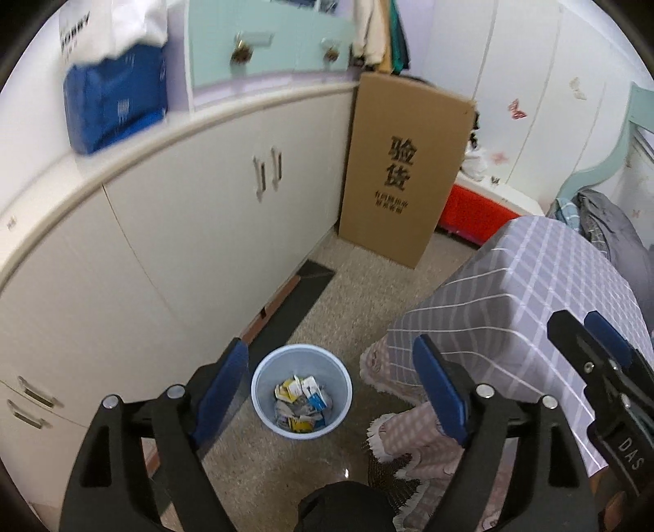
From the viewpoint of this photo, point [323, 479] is 23.5 in away.
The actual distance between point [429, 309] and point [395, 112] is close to 28.9 in.
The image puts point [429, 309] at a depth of 15.8 in.
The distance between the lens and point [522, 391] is 6.2 in.
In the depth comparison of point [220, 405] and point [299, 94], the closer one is point [220, 405].
